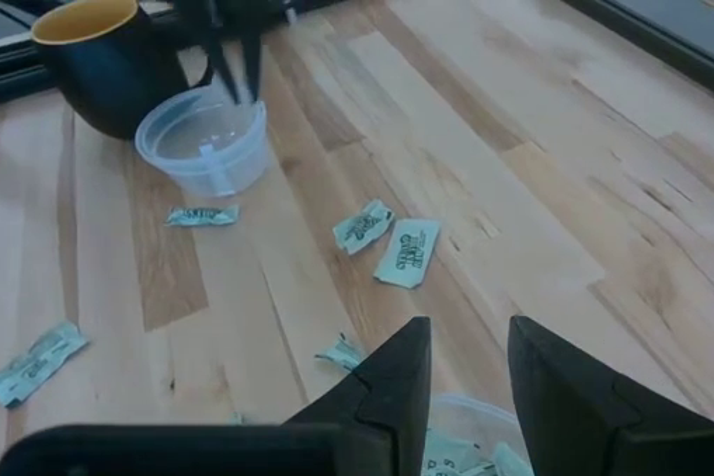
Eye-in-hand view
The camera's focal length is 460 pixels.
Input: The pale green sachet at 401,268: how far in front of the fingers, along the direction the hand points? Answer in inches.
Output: 8.6in
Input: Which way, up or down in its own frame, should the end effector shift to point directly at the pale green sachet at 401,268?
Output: down
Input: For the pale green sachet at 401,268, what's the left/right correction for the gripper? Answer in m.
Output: 0.029m to the left
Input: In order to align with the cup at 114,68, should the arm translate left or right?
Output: left
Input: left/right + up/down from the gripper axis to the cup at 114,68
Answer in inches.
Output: 11.2in to the left and 2.8in up
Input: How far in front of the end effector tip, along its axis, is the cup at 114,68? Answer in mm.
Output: 330mm
